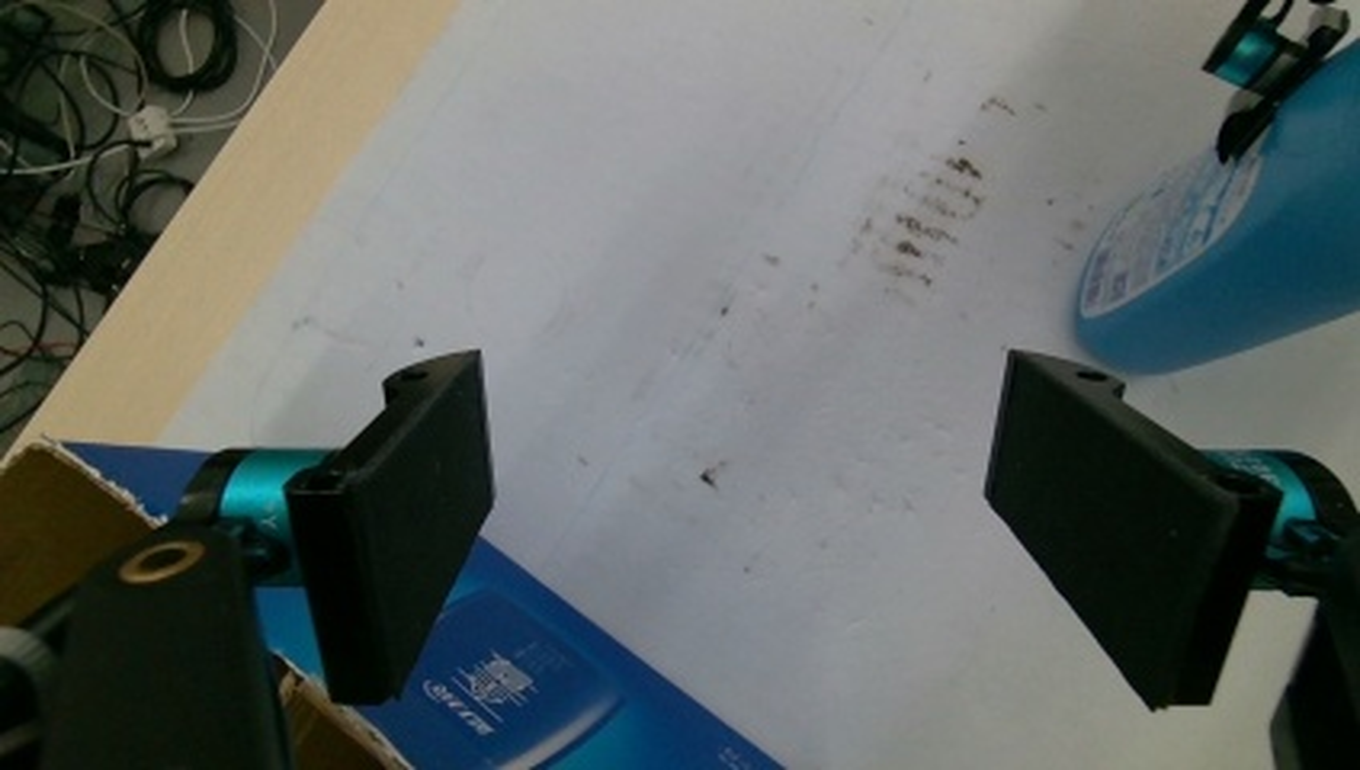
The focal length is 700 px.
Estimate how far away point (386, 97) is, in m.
0.36
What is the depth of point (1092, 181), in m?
0.30
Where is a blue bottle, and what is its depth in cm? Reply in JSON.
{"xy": [1226, 258], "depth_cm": 19.8}
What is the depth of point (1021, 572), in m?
0.28
